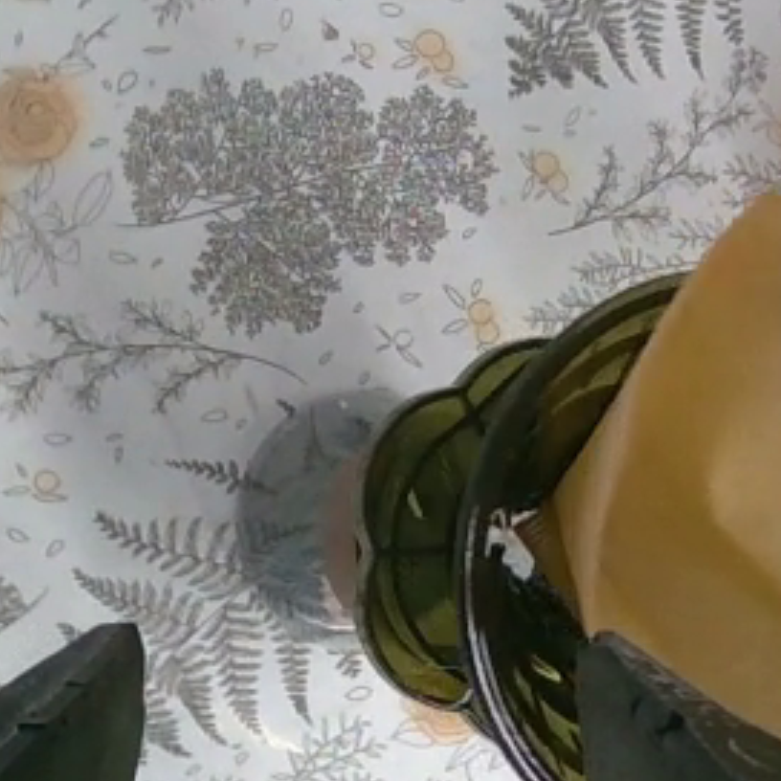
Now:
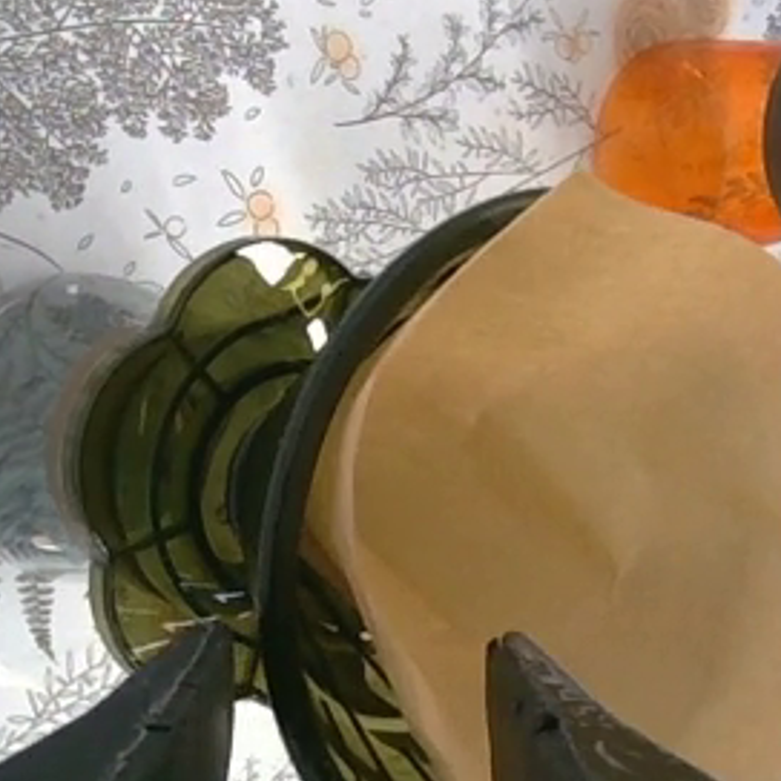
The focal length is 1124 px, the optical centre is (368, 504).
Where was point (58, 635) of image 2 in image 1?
[314, 702]
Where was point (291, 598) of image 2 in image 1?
moved
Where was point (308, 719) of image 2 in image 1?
moved
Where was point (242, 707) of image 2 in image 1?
[488, 774]
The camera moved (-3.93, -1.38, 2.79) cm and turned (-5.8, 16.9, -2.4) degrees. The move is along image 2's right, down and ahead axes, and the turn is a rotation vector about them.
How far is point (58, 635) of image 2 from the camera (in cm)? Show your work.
Same point in image 1: (314, 702)
Lens distortion: small
Without the rotation = (314, 702) rotated by (5.8, -16.9, 2.4) degrees = (-37, 584)
Disparity in x = -37 - 58 = -95 px
Pixels from centre = -37 - 368 = -405 px
Depth = (focal length * move right - pixels from centre * move ahead) / disparity = (1124 * (-3.93) - (-405) * 2.79) / (-95) = (-4417.32 - (-1129.95)) / (-95) = -3287.37 / (-95) = 34.6 cm
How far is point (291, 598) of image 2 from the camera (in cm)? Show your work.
Same point in image 1: it moved, so can't triangulate
Depth by eye ≈ 15.4 cm
